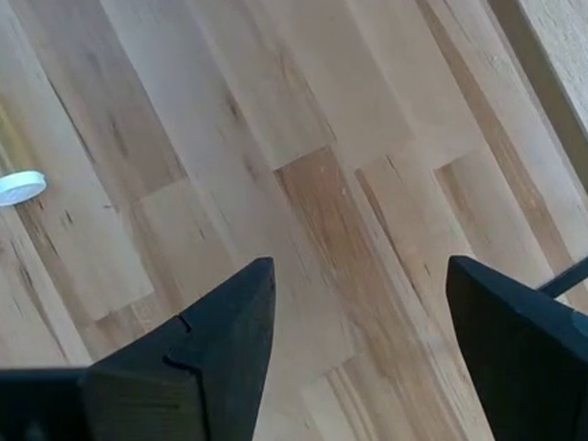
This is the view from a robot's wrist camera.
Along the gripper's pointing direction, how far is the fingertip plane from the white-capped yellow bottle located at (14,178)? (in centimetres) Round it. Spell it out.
Eleven centimetres
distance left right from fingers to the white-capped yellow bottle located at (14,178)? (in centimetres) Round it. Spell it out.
Left by sixteen centimetres
